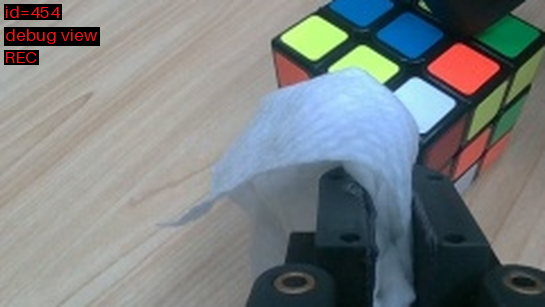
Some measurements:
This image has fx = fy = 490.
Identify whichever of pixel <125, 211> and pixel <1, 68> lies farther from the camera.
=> pixel <1, 68>
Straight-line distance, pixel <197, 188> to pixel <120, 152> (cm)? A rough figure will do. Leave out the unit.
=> 4
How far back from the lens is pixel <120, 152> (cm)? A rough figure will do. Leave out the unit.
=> 20
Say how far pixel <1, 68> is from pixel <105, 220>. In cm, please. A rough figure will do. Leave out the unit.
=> 10
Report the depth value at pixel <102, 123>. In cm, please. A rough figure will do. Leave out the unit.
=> 21
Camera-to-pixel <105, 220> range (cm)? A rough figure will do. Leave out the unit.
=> 18
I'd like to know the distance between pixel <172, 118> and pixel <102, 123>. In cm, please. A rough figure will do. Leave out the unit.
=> 3
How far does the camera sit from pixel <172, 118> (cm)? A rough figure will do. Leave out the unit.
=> 21
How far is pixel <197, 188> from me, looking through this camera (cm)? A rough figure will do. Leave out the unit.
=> 18
